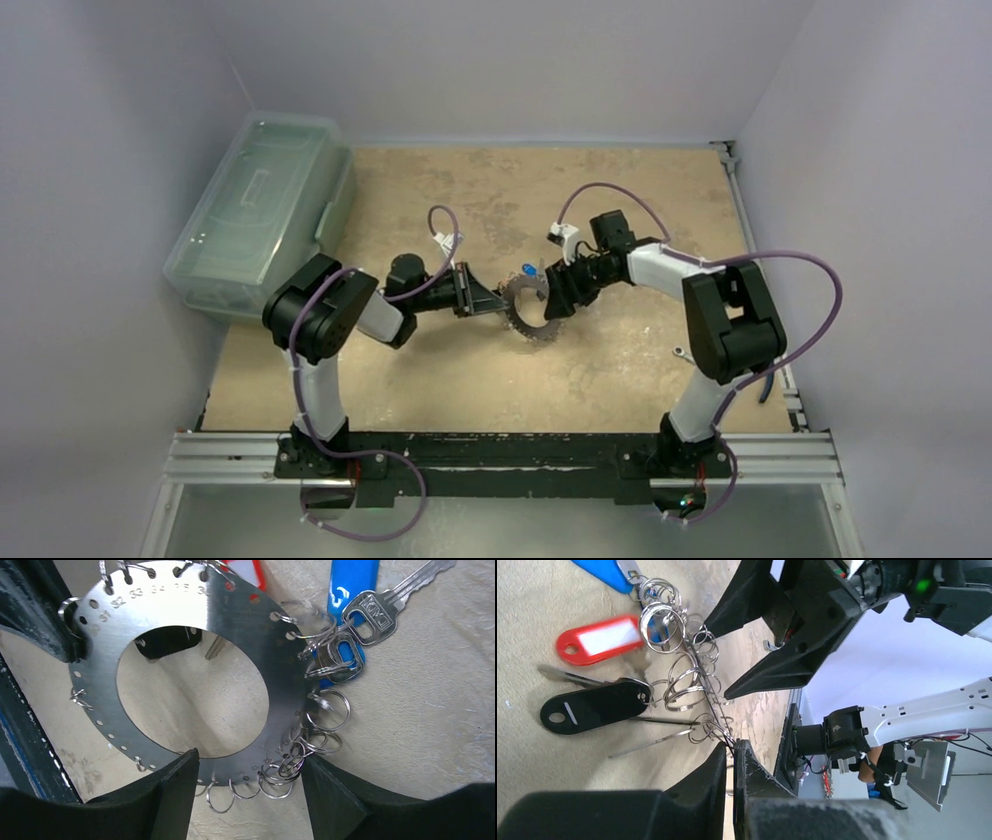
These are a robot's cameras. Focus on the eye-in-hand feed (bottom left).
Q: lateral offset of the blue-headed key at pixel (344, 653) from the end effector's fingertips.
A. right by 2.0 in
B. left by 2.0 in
A. right by 2.0 in
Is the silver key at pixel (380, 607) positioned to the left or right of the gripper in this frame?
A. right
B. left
A. right
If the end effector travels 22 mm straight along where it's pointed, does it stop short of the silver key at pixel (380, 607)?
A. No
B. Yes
B. Yes
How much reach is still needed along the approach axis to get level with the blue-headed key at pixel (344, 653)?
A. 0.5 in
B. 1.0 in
B. 1.0 in
